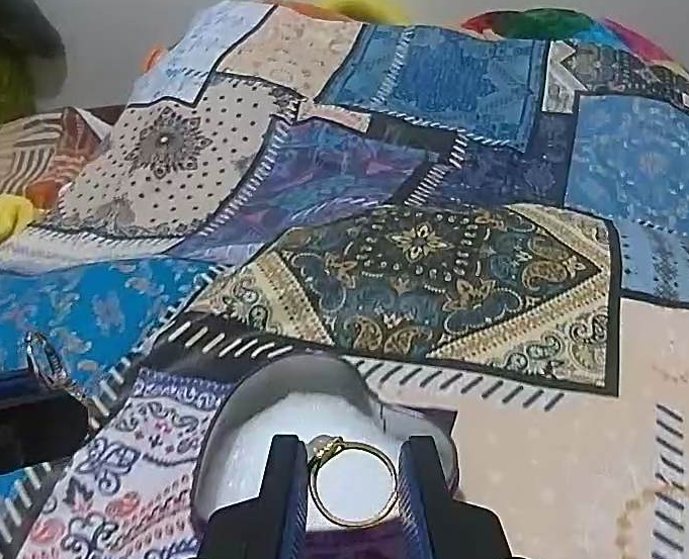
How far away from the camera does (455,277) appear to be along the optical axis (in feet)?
1.132

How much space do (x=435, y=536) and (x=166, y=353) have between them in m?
0.264

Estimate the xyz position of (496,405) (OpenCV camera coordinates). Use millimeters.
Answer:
(70, 58, 279)

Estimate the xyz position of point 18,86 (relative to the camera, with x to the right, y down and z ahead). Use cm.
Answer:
(-97.6, -59.0, 164.0)

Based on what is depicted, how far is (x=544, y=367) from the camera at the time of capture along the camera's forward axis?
29.7 cm

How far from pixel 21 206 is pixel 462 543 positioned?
2.512ft

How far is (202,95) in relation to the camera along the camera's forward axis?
27.72 inches

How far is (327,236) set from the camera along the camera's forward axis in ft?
1.251

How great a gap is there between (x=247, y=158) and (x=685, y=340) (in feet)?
1.611

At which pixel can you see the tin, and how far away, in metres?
(236, 416), 0.248 metres

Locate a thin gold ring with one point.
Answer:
[352,481]

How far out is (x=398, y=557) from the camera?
0.686ft

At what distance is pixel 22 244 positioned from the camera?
58.9cm

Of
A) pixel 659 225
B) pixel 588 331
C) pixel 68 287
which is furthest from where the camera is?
pixel 659 225

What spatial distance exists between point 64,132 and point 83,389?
902 millimetres

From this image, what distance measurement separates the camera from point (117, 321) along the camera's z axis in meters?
0.380

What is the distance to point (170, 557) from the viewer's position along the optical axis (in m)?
0.221

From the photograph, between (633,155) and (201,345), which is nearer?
(201,345)

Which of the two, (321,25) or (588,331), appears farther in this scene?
(321,25)
